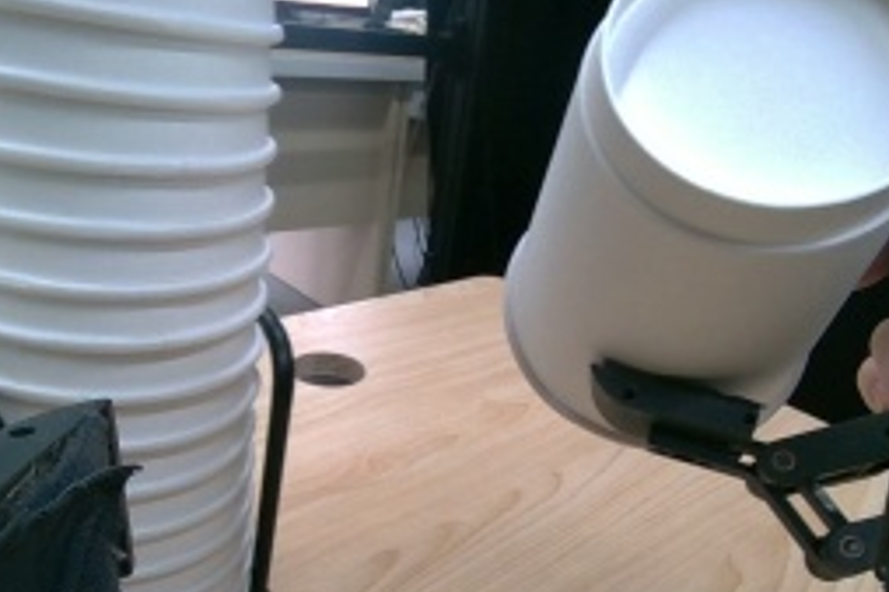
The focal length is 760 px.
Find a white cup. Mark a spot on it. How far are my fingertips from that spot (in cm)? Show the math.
Where the fingertips would meet: at (487, 463), depth ≈ 11.4 cm
White cup: at (764, 106), depth ≈ 13.4 cm
Ahead = object depth - fingertip depth = 13.4 - 11.4 = 2.0 cm
Right of the fingertips ≈ 5.1 cm
Down from the fingertips ≈ -6.2 cm
Straight-line distance = sqrt(ahead^2 + right^2 + down^2) = sqrt(2.0^2 + 5.1^2 + (-6.2)^2) = 8.3 cm
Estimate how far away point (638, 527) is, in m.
0.384
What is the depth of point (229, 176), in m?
0.179
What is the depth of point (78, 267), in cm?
16.8
